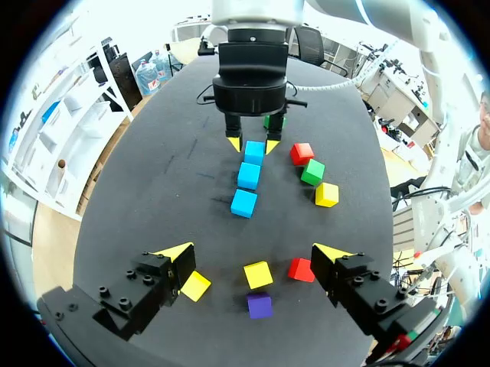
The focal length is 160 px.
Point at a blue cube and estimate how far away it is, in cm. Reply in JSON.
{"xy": [243, 200], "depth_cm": 22.5}
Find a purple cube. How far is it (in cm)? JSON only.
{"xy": [259, 301], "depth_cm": 16.9}
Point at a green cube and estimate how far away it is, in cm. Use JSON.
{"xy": [311, 176], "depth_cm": 25.6}
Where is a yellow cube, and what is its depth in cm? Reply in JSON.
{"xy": [257, 273], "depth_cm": 18.6}
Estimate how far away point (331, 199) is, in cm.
23.6
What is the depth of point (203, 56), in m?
0.482
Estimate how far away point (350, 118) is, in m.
0.381
